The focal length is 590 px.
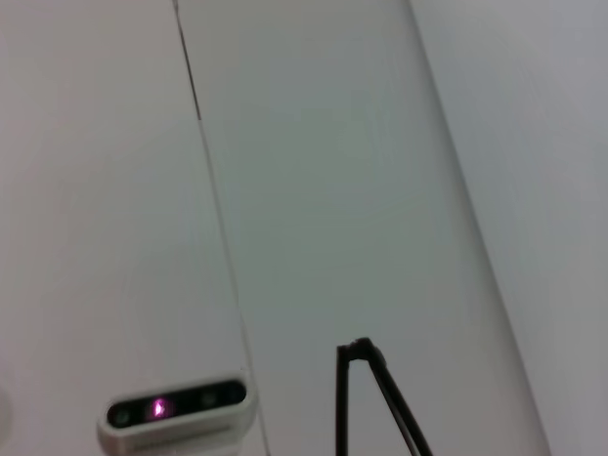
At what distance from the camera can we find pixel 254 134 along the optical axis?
82.1 centimetres

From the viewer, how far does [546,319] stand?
0.709 meters

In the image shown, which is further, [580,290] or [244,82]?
[244,82]

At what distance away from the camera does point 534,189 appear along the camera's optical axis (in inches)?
27.22

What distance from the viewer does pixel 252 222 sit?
0.793 meters

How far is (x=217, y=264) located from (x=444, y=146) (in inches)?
14.52

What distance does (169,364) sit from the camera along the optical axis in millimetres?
732

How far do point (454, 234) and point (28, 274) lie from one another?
55.7 cm

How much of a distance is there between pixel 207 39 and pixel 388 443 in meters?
0.598

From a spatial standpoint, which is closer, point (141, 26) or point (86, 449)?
point (86, 449)

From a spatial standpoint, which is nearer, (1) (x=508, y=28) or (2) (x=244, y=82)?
(1) (x=508, y=28)

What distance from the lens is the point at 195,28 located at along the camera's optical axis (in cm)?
84.0

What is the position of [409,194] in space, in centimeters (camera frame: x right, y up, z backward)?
(14.9, 4.7, -83.7)

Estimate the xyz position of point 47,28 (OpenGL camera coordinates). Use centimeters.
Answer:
(-34.3, 26.7, -80.3)

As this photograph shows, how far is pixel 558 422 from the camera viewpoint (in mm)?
721

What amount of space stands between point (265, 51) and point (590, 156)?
1.521 feet

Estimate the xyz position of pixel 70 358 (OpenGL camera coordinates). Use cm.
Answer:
(-27.8, -15.7, -71.6)

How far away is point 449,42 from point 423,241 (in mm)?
277

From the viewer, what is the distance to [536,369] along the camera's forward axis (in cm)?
75.0

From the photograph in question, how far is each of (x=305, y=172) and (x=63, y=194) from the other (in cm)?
31.5

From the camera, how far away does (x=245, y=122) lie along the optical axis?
0.822 meters
